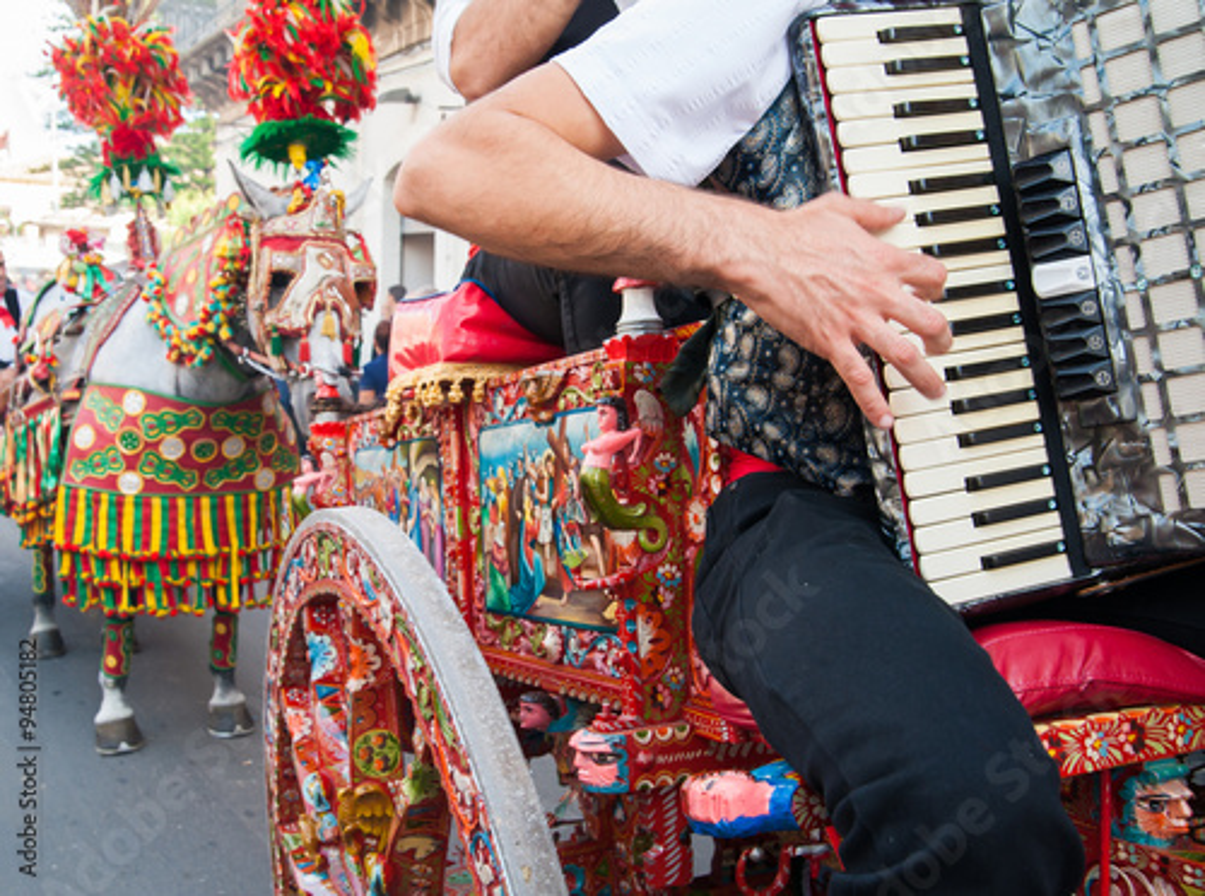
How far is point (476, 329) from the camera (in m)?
2.043
